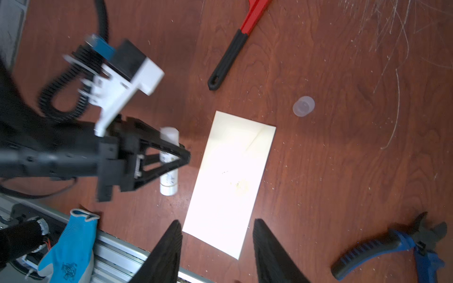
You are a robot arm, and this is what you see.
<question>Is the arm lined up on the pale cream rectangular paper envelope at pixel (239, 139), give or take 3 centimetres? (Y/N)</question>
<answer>N</answer>
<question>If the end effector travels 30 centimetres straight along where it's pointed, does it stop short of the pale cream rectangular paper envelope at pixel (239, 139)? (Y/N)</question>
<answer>N</answer>
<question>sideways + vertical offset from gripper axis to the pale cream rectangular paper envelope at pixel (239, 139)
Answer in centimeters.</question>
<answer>right by 4.4 centimetres and down by 4.4 centimetres</answer>
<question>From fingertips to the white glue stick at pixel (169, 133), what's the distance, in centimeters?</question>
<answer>14.3 centimetres</answer>
